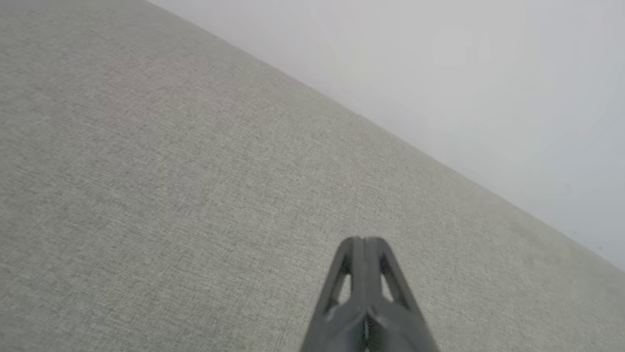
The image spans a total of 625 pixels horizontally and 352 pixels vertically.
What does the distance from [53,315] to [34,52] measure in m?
0.213

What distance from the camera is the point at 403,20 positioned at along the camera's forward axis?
0.564 m

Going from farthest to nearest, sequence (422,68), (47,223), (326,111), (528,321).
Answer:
(422,68), (326,111), (528,321), (47,223)

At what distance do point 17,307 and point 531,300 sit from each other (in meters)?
0.337

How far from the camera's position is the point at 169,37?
414mm

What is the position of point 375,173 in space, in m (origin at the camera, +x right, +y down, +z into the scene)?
(0.058, -0.003, 0.369)

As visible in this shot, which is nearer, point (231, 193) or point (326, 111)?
point (231, 193)

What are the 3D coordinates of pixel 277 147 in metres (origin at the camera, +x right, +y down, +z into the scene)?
(-0.027, -0.023, 0.332)

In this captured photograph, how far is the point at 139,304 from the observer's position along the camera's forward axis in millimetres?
197

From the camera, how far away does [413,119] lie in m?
0.637

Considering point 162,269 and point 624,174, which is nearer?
point 162,269

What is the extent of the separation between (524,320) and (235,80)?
0.325 m

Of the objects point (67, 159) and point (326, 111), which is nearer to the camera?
point (67, 159)

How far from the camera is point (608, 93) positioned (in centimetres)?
56.9

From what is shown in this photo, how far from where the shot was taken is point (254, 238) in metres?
0.250

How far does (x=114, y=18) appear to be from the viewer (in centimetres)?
40.0

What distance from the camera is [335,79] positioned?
62.2 centimetres

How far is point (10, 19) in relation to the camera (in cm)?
33.1

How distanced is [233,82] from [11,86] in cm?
16.7

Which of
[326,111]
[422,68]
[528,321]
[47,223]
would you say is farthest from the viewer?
[422,68]

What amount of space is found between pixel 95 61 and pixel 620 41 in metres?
0.640

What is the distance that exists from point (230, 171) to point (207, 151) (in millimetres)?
23

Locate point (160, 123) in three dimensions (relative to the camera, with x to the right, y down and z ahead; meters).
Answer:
(-0.104, -0.037, 0.299)
